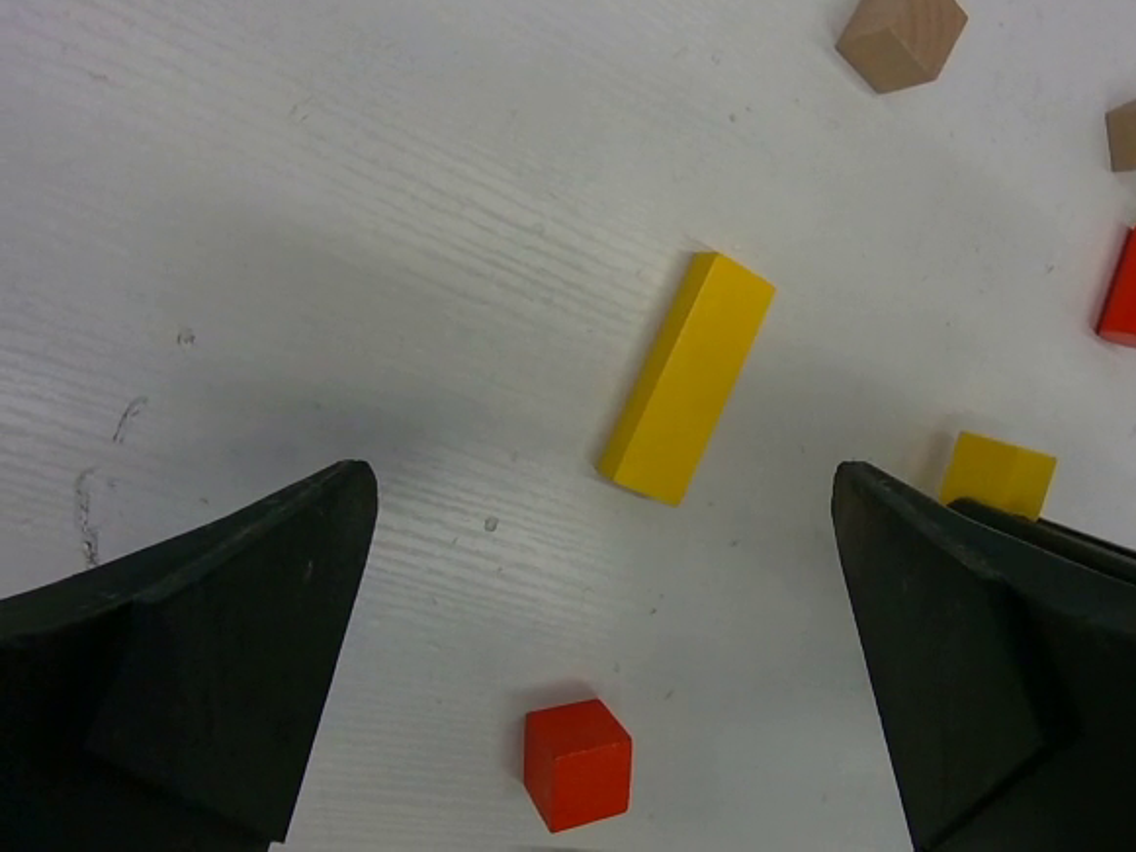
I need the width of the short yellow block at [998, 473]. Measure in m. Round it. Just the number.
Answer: 0.02
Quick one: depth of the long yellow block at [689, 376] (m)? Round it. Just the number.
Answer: 0.23
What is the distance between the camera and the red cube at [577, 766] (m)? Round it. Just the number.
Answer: 0.22
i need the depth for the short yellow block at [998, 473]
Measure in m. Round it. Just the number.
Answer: 0.27
